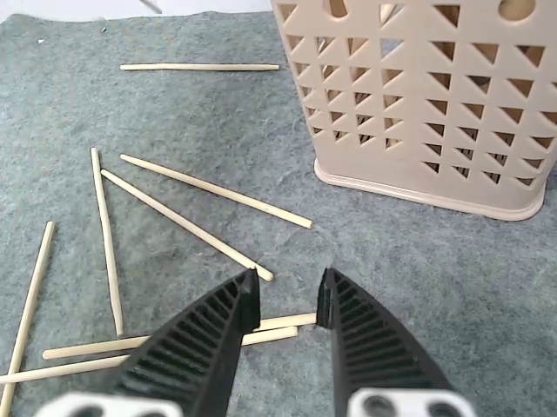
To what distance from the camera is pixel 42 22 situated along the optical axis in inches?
23.02

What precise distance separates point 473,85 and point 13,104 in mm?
501

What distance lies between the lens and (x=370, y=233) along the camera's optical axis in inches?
9.90

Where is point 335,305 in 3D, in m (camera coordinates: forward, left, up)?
(0.116, -0.014, -0.028)

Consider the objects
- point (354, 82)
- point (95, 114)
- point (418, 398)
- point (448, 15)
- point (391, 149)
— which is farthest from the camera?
point (95, 114)

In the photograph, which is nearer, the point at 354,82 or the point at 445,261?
the point at 354,82

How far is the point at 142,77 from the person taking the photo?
42.6 centimetres

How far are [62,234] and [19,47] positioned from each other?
0.396m

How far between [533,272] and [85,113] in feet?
1.379

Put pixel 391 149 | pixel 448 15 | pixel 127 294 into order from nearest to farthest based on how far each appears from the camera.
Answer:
pixel 448 15 → pixel 391 149 → pixel 127 294

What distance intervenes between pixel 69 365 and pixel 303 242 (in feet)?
0.546

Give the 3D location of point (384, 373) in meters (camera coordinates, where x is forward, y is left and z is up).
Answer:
(0.090, -0.022, -0.038)

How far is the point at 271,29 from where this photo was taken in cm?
41.9

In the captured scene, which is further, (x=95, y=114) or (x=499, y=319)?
(x=95, y=114)

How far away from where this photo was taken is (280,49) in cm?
39.3

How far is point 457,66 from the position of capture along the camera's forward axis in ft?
0.544

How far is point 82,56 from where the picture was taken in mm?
490

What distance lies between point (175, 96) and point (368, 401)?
37.0 centimetres

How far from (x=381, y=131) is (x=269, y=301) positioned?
120 mm

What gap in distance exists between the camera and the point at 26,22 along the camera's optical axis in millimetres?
599

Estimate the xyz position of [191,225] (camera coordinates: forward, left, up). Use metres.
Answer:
(0.287, 0.071, -0.012)

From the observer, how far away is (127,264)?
0.283m

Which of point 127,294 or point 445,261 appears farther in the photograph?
point 127,294
